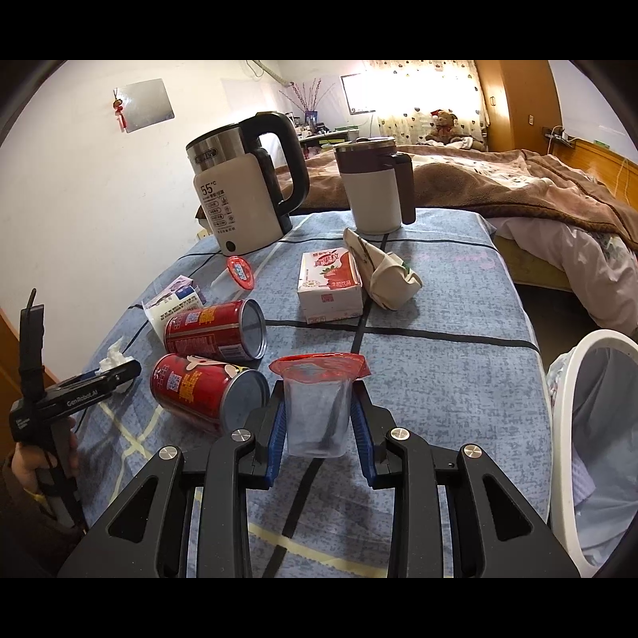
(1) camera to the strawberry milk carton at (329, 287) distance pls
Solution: 19.6 centimeters
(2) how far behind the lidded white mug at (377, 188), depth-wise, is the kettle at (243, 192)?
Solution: 4.7 centimeters
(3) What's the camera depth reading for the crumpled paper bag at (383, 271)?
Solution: 18.3 centimeters
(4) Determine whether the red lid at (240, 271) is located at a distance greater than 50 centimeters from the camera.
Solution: No
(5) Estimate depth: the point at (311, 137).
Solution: 196.8 centimeters
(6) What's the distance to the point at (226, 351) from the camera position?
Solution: 18.3 centimeters
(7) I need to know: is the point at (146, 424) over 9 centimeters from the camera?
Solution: Yes
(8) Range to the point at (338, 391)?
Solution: 10.5 centimeters
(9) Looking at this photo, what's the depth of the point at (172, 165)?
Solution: 108.9 centimeters
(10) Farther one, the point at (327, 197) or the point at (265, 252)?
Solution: The point at (327, 197)
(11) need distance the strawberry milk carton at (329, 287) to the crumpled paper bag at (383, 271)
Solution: 4.5 centimeters
